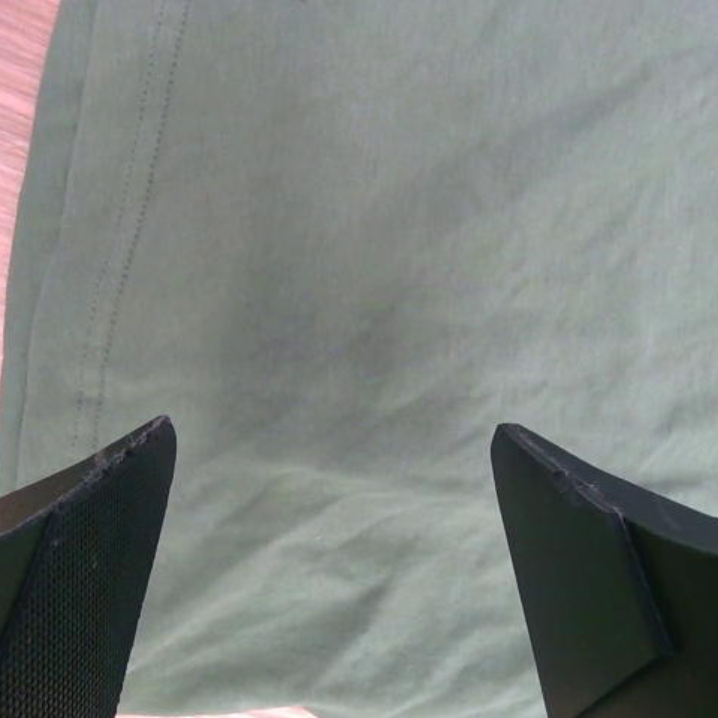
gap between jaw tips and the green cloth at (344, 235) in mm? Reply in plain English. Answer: From the fingertips, the distance to the green cloth comes to 70 millimetres.
